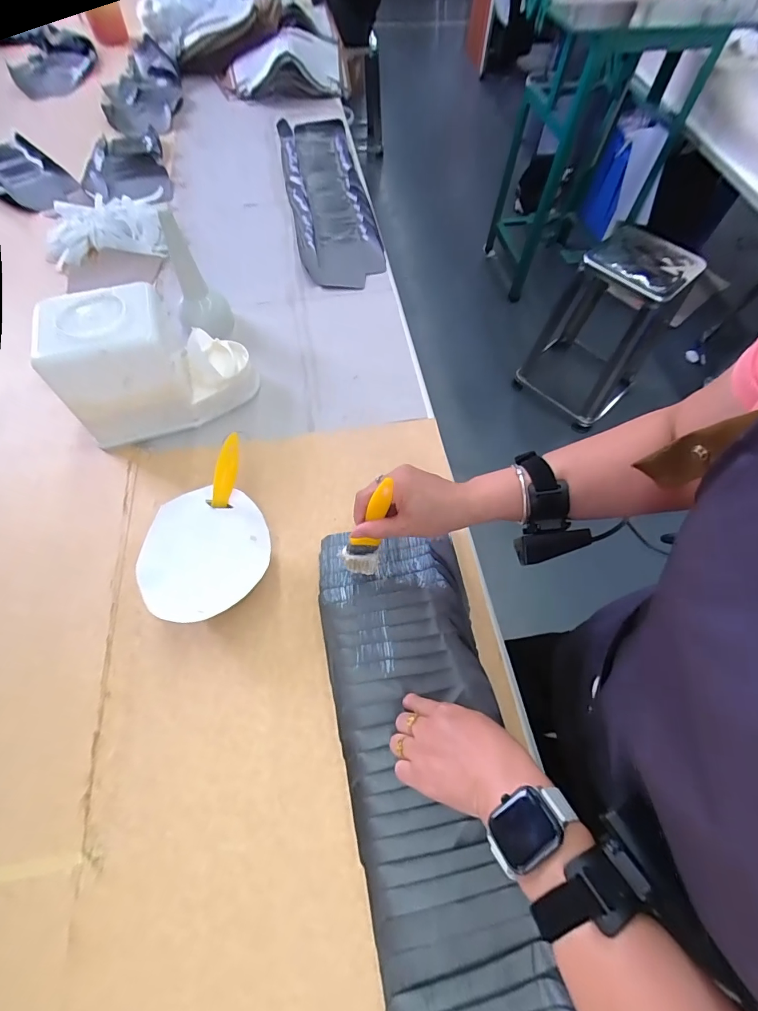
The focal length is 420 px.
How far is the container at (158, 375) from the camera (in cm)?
59.9
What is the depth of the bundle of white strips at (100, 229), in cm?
86.7
